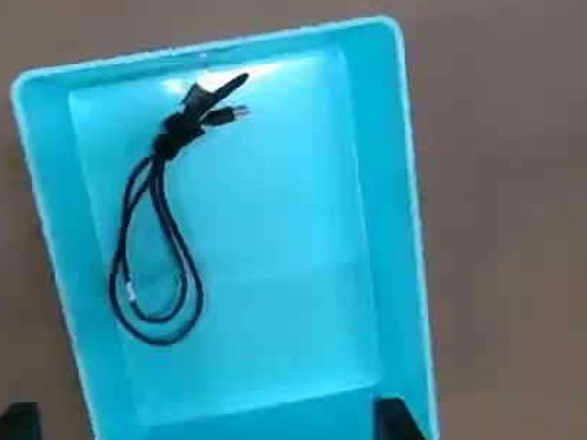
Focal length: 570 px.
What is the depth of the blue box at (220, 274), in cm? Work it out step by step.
True size ≈ 24.9 cm
Edge pixels: (61, 300), (422, 243)
Size in pixels = sqrt((422 - 61)^2 + (300 - 243)^2) = 365 px
Depth = focal length * true size / size in pixels = 570 * 24.9 / 365 = 38.9 cm
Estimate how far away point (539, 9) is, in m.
0.457
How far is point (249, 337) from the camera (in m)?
0.492
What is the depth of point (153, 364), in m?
0.490
